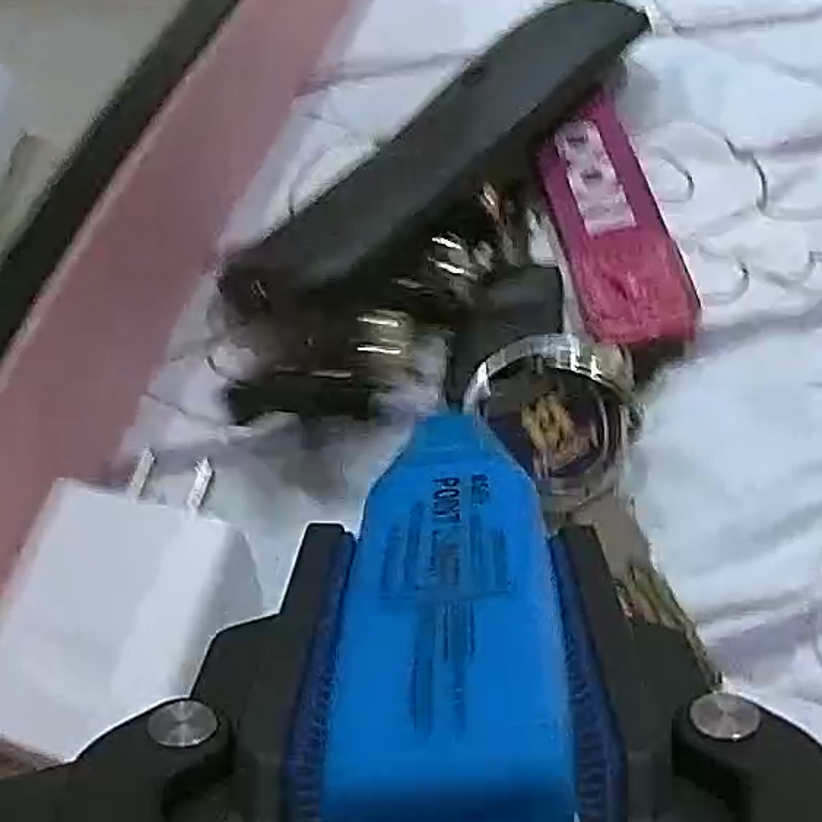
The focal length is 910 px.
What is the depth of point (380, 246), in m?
0.189
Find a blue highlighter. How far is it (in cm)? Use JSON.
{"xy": [448, 659], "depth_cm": 9.2}
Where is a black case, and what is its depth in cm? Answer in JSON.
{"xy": [448, 140], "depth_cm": 21.2}
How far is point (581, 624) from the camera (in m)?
0.097
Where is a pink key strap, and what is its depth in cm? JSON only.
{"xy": [616, 221], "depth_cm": 21.1}
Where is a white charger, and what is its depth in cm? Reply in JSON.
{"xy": [113, 622], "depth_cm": 13.3}
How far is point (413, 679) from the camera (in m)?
0.090
